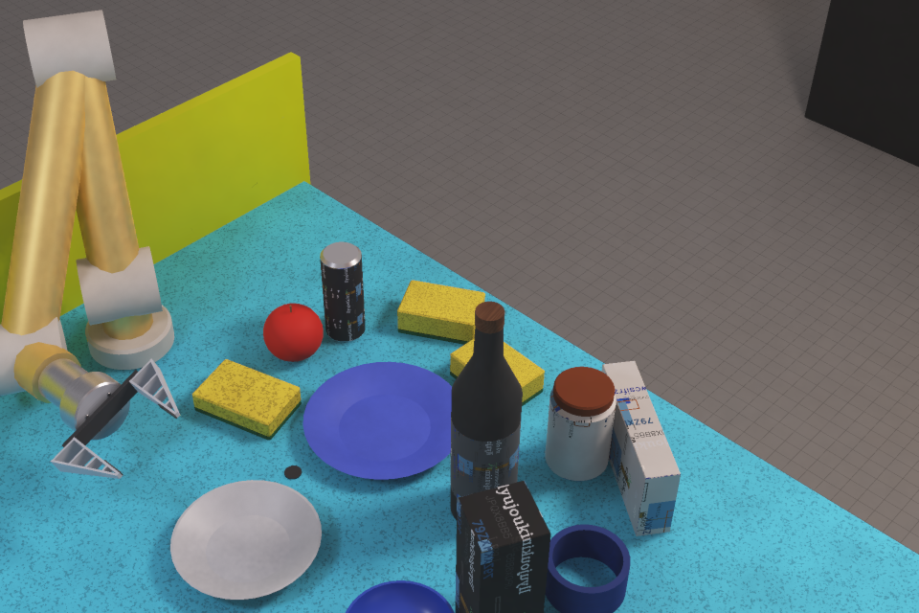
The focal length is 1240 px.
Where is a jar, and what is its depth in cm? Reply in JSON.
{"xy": [580, 423], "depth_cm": 140.4}
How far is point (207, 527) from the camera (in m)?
1.407
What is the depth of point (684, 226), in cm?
320.3
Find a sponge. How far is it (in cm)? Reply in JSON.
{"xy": [247, 399], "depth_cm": 153.0}
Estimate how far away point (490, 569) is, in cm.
118.2
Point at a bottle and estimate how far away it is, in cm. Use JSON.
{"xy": [484, 413], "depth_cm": 129.4}
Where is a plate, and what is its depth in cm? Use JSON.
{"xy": [380, 420], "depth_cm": 154.1}
